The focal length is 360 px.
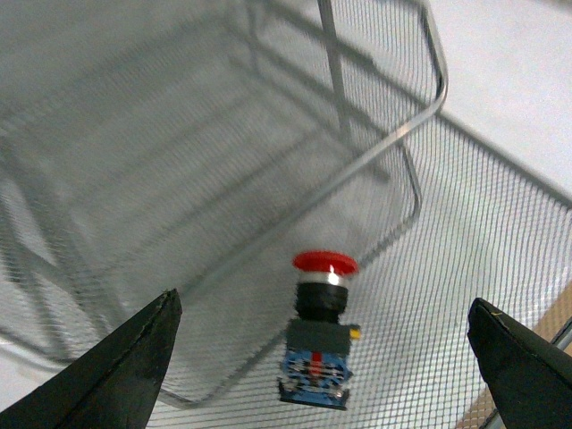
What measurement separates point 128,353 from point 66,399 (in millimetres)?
14

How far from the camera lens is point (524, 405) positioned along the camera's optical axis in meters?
0.080

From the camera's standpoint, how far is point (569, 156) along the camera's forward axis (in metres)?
0.297

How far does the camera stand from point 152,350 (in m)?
0.085

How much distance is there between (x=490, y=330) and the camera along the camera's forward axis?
9.0cm

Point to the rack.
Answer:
[420, 179]

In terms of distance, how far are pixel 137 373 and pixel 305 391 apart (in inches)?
4.31

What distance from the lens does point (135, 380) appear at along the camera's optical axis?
79 mm

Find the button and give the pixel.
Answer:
(319,340)

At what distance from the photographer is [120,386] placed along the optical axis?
0.074 m

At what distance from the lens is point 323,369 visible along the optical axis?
167 millimetres

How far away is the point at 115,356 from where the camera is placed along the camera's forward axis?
0.242ft

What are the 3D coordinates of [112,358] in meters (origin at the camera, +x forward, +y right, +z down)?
(0.073, -0.036, 0.029)

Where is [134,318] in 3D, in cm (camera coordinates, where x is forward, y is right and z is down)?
(8.6, -3.7, 2.4)
